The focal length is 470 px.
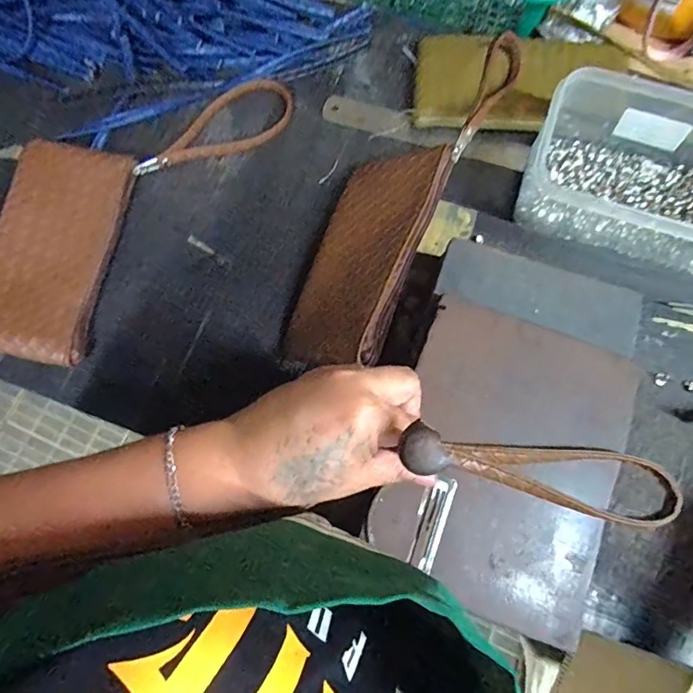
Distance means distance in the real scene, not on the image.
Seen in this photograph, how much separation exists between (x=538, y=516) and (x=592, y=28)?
49.1 centimetres

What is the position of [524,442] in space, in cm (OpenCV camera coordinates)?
(10.8, 5.8, 28.7)

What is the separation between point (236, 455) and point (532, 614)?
190 mm

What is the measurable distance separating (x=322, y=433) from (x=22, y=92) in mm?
515

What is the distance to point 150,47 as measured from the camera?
47.1 centimetres

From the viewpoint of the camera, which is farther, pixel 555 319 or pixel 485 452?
pixel 555 319

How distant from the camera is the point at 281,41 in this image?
48.7 centimetres

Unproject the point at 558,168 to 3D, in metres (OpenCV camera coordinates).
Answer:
(0.202, -0.170, 0.452)

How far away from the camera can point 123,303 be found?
43.1 cm

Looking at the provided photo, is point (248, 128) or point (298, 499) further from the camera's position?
point (248, 128)

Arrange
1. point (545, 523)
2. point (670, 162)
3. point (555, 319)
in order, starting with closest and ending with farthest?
point (545, 523) < point (555, 319) < point (670, 162)

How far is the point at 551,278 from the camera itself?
332 millimetres

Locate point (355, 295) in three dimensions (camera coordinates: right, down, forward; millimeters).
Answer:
(7, -40, 372)

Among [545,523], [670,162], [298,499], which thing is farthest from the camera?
[670,162]

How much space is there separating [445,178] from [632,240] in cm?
18.9

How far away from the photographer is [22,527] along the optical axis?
0.20 m

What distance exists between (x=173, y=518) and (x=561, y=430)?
22.5 centimetres

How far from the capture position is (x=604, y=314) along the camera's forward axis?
0.33 meters

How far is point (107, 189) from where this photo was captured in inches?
17.32

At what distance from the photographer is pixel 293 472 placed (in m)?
0.22

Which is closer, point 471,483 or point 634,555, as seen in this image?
point 471,483

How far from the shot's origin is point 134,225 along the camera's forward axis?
0.45m

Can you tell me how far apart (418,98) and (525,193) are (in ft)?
0.46
